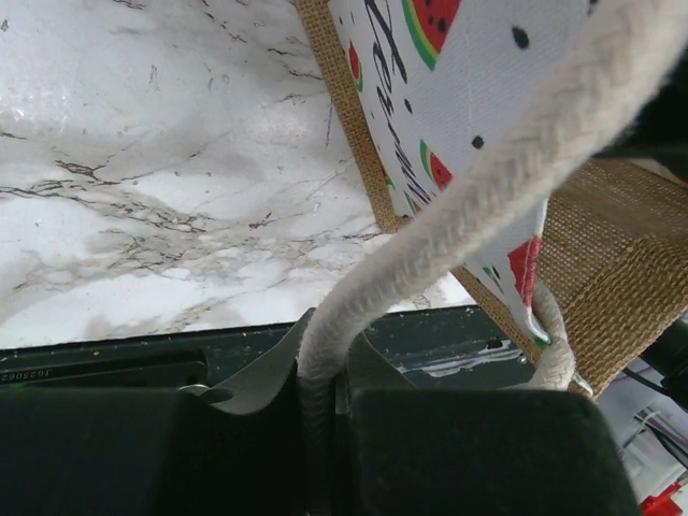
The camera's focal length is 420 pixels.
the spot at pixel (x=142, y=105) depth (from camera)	180 mm
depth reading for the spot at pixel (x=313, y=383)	88 mm
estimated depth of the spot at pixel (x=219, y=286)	247 mm
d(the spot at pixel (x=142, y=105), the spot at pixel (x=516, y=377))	444 mm
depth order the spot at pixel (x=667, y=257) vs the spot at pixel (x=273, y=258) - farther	The spot at pixel (x=273, y=258)
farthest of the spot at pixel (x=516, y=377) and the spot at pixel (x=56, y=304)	The spot at pixel (x=516, y=377)
